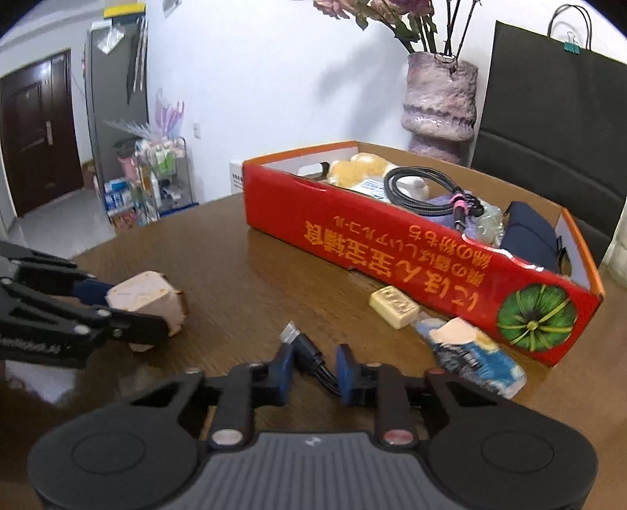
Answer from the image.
[INFO] point 134,220/the blue-and-white packet @ 470,353 closer to camera: the blue-and-white packet @ 470,353
[INFO] the small yellow eraser-like block @ 394,306 camera range: 197 mm
[INFO] line length the black USB plug @ 304,347 to the blue-and-white packet @ 470,353: 102 mm
[INFO] the black USB plug @ 304,347 distance to camera: 160 mm
